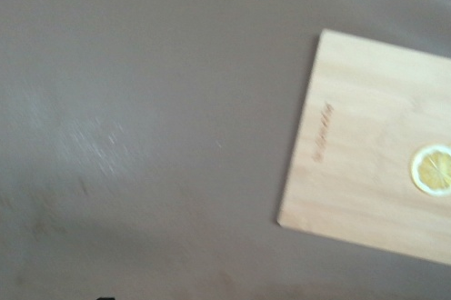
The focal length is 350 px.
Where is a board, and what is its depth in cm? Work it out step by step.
Location: (367, 138)
Opposite edges: (402, 253), (448, 59)
Apparent size = sqrt((448 - 402)^2 + (253 - 59)^2) = 199 px
True size ≈ 24.0 cm
Depth = focal length * true size / apparent size = 350 * 24.0 / 199 = 42.2 cm
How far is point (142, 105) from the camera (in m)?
0.435
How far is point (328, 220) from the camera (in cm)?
41.9
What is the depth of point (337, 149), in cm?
41.9
